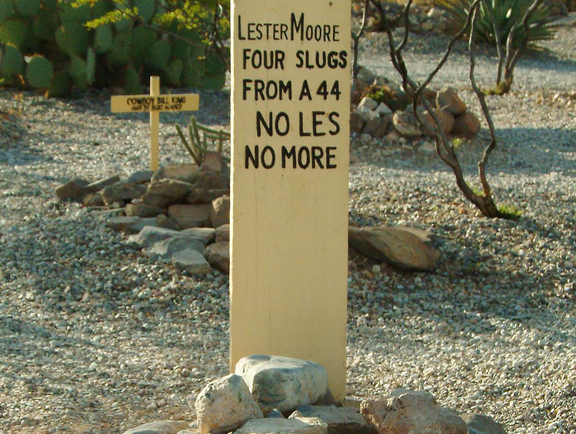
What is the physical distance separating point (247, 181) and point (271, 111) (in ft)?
0.96

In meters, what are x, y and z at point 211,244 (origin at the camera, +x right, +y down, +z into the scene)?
(-0.51, 0.18, 6.34)

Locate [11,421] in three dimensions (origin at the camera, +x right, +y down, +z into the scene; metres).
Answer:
(-1.17, 0.87, 4.03)

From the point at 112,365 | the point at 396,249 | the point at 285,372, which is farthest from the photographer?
the point at 396,249

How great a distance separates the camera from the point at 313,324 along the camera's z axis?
12.8 ft

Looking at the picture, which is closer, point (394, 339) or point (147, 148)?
point (394, 339)

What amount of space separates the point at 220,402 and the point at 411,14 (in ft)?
58.4

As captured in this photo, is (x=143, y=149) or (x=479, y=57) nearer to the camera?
(x=143, y=149)

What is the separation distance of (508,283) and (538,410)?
5.98ft

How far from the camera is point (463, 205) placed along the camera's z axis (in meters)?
7.36

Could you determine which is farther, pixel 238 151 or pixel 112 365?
pixel 112 365

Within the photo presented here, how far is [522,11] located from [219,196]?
9.40 m

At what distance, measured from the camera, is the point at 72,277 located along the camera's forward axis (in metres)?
5.97

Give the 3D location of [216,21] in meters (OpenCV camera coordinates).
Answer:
(-0.59, -1.63, 7.88)

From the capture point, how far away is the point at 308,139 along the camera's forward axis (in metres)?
3.81

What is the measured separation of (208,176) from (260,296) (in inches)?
128

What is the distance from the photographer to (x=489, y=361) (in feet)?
16.1

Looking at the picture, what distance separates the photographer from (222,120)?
11126mm

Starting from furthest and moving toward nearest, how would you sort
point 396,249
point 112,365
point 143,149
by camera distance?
point 143,149, point 396,249, point 112,365

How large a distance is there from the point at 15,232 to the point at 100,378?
240 centimetres

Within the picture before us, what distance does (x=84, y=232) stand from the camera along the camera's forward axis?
21.7ft

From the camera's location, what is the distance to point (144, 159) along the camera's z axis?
29.5ft

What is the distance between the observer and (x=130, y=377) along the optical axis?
4.60 meters
